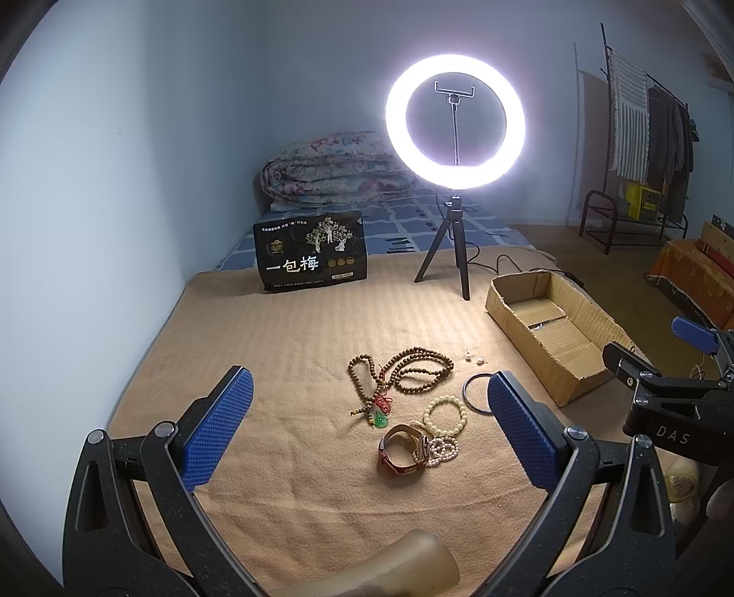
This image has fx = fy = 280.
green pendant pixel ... (380, 419)
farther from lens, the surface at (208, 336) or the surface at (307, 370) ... The surface at (208, 336).
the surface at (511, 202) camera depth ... 1795 mm.
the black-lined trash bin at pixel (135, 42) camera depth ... Not in frame.
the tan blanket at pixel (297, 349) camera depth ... 450 mm.
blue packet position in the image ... Can't see any blue packet.
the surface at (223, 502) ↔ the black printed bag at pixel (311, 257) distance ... 484 mm.
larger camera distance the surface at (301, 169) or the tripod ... The surface at (301, 169).
